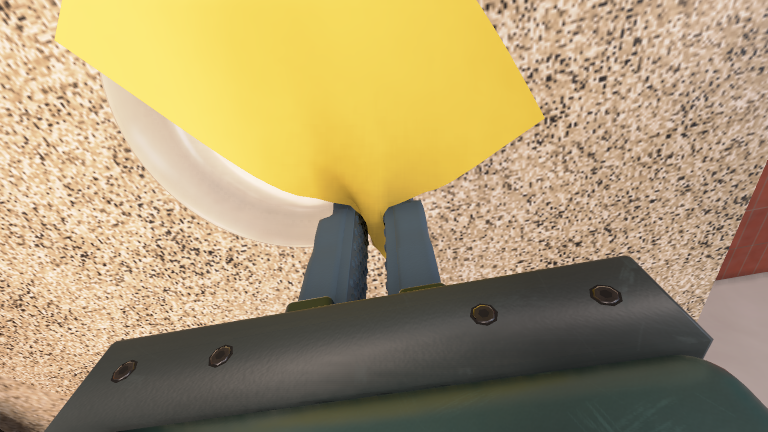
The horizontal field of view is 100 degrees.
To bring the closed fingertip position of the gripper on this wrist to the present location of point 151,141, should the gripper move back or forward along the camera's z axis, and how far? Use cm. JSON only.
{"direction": "forward", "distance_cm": 6.1}

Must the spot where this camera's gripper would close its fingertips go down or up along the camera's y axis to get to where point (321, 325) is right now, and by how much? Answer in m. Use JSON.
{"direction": "down", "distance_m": 0.032}

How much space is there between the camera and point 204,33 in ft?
0.34

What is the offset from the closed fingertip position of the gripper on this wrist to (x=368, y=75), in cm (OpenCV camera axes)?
(-0.1, -3.3, -5.2)

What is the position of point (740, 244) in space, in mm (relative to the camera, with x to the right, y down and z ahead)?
(1635, 131, 1500)

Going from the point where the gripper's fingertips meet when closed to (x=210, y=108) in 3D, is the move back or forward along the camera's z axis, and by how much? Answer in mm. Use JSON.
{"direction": "back", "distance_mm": 40}

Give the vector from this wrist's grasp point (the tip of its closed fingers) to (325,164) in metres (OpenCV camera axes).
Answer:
(-0.017, -0.008, -0.038)

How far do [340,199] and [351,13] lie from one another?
60mm

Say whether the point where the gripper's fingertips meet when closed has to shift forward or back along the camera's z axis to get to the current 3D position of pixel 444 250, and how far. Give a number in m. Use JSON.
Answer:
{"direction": "forward", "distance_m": 0.168}

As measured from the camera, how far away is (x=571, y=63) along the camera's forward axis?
9.09 inches

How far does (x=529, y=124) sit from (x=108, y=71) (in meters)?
0.14

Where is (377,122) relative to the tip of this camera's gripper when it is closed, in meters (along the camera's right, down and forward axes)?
(0.002, -0.020, -0.047)

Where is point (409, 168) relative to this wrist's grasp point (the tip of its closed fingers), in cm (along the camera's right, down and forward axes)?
(1.3, -0.6, -4.1)

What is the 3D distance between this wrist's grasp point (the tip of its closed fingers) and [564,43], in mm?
182

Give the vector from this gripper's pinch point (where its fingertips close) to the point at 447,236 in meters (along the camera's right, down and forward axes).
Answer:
(0.064, 0.030, 0.159)

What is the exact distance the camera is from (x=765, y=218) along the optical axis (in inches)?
56.03

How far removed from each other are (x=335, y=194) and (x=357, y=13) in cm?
5.8

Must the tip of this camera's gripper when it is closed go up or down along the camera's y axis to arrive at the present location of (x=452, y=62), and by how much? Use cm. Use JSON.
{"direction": "up", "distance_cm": 3.6}

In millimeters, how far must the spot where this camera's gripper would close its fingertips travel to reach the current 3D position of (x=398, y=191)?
38

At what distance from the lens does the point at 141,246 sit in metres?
0.31
